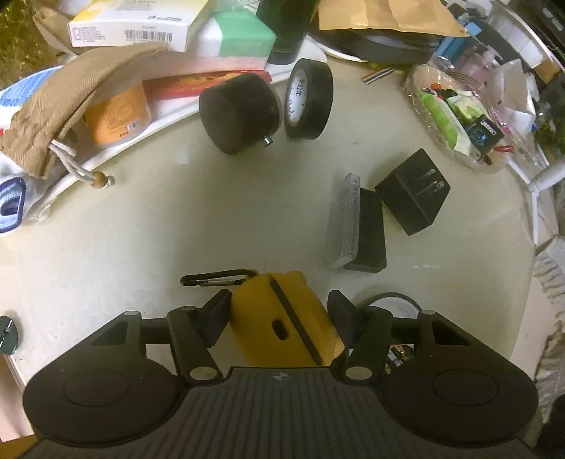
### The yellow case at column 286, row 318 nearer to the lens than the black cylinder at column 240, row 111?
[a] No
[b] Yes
[b]

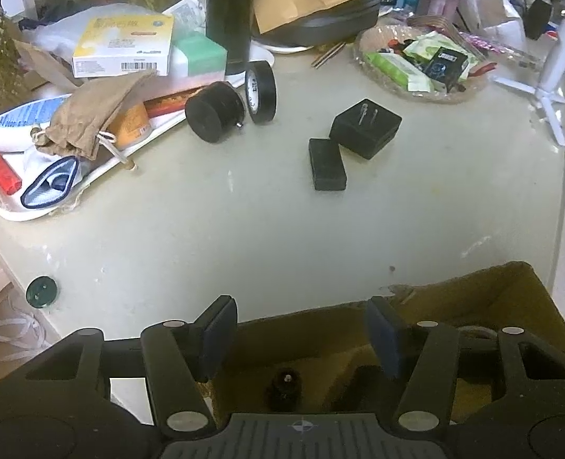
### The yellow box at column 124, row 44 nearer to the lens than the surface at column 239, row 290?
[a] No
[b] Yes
[a]

